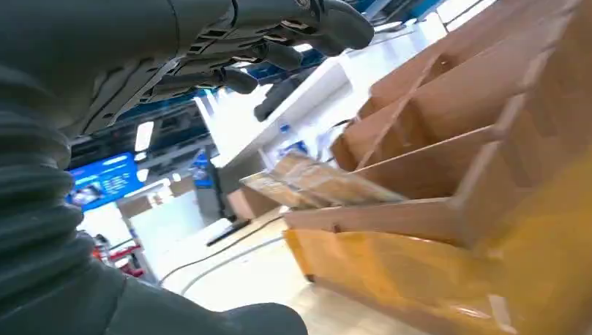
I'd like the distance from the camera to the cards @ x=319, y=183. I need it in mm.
156 mm
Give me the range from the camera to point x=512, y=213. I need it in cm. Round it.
11 cm
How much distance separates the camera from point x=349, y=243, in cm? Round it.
18 cm
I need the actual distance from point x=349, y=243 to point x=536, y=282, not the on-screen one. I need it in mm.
93 mm
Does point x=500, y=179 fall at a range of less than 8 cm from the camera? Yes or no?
No
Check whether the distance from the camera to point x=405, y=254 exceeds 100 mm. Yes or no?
Yes
